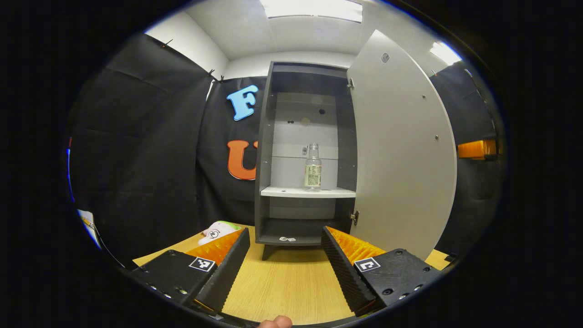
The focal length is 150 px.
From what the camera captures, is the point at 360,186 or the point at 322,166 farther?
the point at 322,166

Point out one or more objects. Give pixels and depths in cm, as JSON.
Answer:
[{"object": "shelf", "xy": [291, 192], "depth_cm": 44.8}, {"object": "door", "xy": [401, 151], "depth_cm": 25.0}, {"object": "bottle", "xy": [312, 168], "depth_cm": 51.7}]

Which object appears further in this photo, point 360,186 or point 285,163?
point 285,163

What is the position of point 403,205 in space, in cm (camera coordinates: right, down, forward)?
(23.7, 9.6, 22.7)

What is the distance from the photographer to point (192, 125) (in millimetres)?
834

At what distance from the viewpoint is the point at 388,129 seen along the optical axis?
295 millimetres

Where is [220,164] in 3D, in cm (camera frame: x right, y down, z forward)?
(-48.5, -0.6, 93.4)

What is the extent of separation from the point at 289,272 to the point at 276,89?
0.96 m

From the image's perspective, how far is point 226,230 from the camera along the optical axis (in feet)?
1.78

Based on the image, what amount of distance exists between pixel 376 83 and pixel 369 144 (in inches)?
8.73

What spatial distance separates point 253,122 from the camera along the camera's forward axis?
3.219 ft

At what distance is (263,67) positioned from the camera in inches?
56.56

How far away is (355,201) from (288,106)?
0.64 m

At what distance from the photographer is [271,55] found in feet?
4.78

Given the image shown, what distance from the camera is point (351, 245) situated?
0.324 ft

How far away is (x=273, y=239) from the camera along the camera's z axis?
44.7 centimetres

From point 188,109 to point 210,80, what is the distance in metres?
0.39

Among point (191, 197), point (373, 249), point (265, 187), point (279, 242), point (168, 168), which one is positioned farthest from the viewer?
point (191, 197)
